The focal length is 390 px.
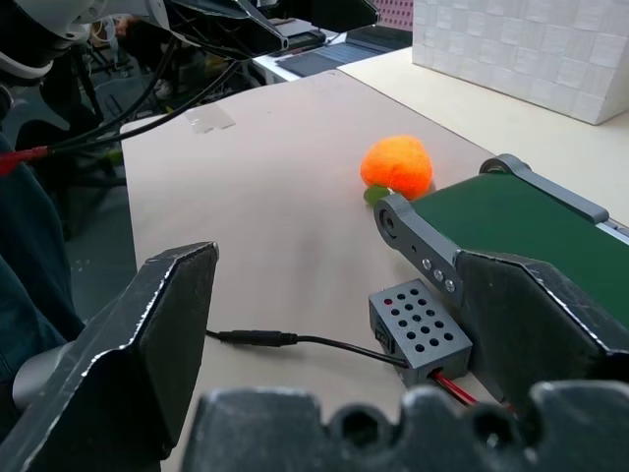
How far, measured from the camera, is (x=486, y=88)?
551 millimetres

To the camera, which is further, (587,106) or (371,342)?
(587,106)

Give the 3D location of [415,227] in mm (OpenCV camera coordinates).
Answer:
(68, -5, 247)

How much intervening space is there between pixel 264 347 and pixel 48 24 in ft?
0.877

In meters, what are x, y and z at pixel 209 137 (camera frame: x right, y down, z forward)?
(-0.138, -0.137, 0.542)

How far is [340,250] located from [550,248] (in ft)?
0.517

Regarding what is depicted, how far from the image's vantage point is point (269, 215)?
1.250 feet

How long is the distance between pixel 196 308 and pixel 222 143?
1.541 feet

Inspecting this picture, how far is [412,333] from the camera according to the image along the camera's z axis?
229 millimetres

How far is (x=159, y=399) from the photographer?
0.206 ft

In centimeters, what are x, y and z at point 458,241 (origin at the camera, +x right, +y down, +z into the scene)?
(9.1, 0.4, 23.5)

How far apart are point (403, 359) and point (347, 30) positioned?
0.199m

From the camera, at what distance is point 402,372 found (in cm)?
23.1

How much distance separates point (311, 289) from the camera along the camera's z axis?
302 mm

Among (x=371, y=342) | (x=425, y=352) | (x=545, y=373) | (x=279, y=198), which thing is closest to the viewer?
(x=545, y=373)

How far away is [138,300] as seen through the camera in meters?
0.065

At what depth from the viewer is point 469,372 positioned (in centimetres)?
22.9

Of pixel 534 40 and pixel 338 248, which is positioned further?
pixel 534 40

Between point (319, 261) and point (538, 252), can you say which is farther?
point (319, 261)

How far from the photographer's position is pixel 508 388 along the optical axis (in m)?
0.079

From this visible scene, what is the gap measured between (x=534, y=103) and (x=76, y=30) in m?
0.508

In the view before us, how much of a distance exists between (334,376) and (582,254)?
0.526ft

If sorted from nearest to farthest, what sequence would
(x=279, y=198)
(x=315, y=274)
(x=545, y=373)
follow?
1. (x=545, y=373)
2. (x=315, y=274)
3. (x=279, y=198)
